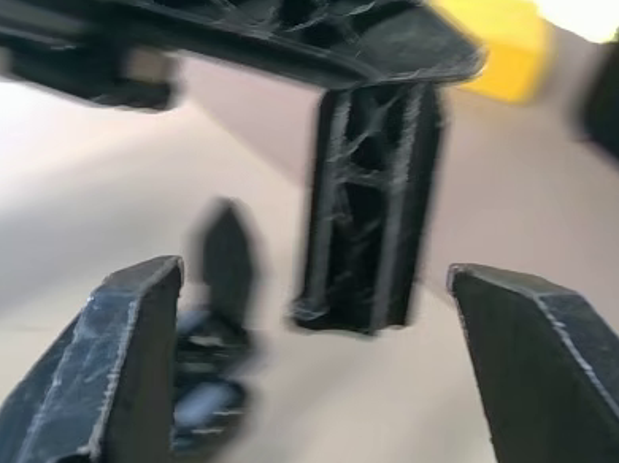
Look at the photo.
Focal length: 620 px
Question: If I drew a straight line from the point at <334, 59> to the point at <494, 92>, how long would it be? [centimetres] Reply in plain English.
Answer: My estimate is 36.9 cm.

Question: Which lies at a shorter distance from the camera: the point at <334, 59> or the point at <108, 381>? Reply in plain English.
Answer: the point at <108, 381>

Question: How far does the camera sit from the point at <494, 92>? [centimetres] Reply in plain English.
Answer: The point at <494, 92> sits about 46.1 cm away.

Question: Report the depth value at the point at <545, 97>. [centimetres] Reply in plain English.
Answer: Maybe 47.5 cm.

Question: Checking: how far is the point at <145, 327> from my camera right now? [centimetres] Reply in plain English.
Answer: About 7.5 cm.

